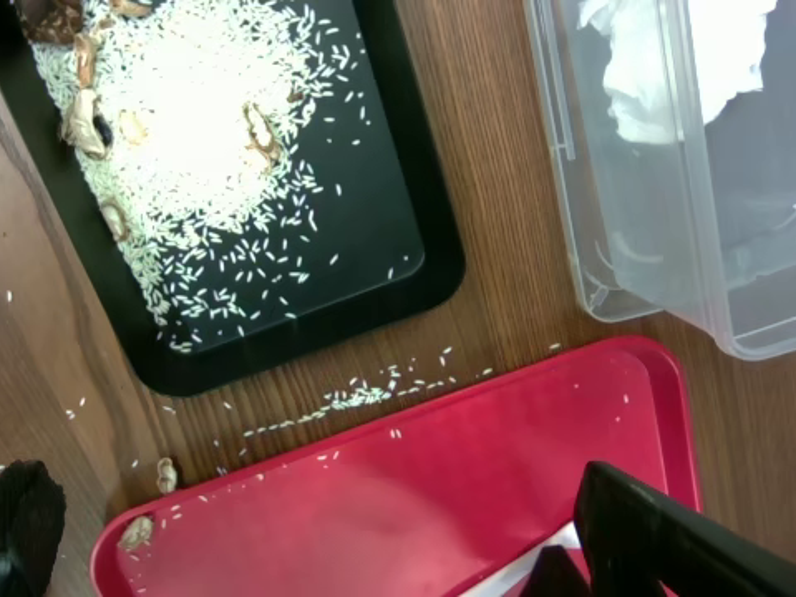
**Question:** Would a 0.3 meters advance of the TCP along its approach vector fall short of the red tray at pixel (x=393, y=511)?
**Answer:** no

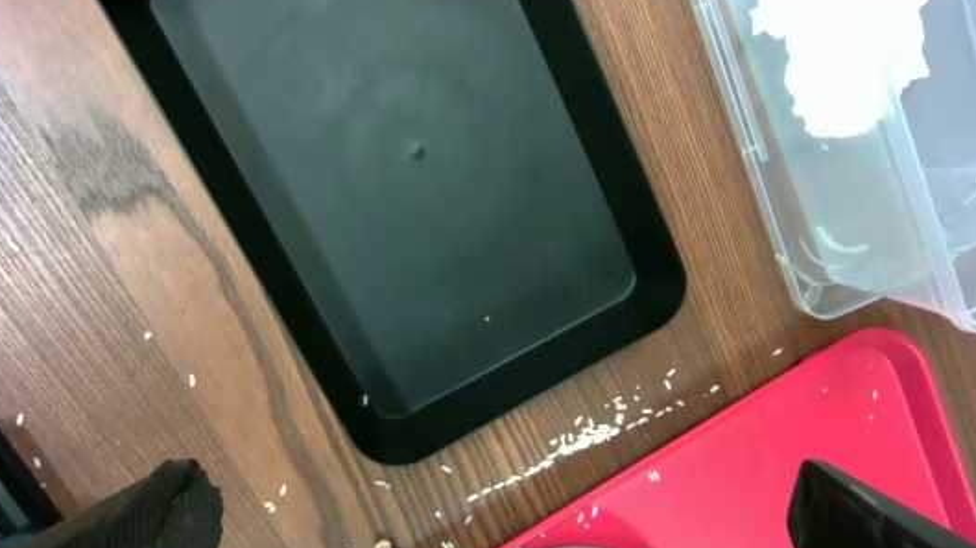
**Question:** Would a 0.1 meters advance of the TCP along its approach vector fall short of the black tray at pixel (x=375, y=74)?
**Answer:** yes

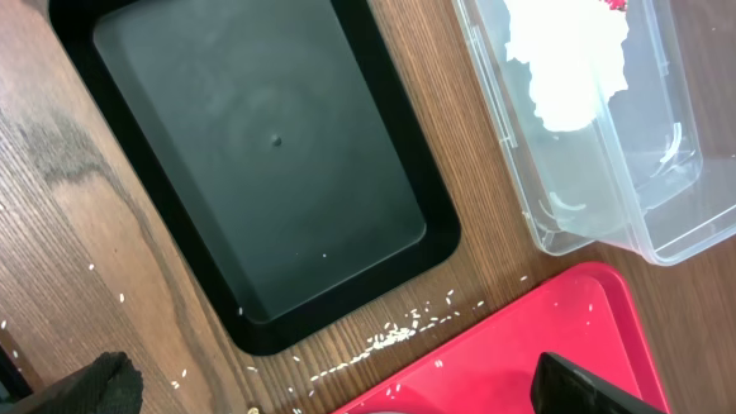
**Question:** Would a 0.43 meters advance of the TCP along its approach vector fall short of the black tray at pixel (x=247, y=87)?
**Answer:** no

